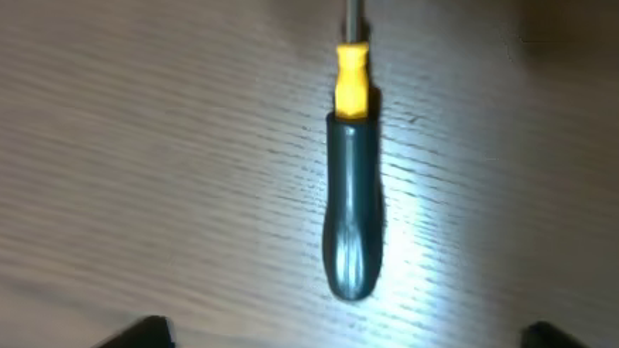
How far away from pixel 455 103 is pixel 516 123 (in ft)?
0.074

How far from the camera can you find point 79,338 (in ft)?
0.808

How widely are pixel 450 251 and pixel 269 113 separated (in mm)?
90

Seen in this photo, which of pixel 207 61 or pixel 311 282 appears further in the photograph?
pixel 311 282

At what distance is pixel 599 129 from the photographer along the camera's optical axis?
151 mm

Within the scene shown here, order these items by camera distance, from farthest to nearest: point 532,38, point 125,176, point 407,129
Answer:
point 125,176 → point 407,129 → point 532,38

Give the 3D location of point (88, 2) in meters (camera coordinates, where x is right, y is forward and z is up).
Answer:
(-0.077, 0.169, 0.060)

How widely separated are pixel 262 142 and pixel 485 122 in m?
0.083

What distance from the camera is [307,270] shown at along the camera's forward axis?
200 millimetres

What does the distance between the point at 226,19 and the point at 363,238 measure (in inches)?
3.60

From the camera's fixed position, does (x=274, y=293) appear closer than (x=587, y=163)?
No

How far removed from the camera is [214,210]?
19.6cm

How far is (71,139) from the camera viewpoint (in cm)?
19.5

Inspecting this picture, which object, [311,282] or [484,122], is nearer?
[484,122]

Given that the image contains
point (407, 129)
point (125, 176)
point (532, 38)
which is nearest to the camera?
point (532, 38)

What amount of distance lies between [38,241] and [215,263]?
0.278 feet

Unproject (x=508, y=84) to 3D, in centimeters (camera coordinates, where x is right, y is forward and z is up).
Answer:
(6.8, 15.1, 3.0)

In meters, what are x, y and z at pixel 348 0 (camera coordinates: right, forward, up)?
(0.013, 0.150, 0.056)

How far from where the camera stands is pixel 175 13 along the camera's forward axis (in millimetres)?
164

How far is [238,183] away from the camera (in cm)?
18.8

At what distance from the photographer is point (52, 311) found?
241mm

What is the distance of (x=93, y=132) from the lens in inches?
7.53

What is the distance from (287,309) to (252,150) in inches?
3.08
